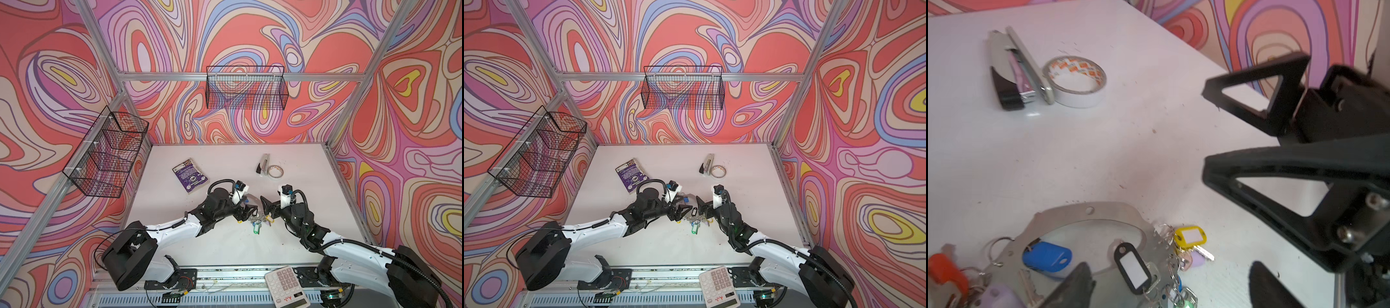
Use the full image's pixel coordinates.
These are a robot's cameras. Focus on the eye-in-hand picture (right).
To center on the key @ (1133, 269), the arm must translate left.
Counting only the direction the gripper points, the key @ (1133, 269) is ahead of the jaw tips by 8.4 centimeters.
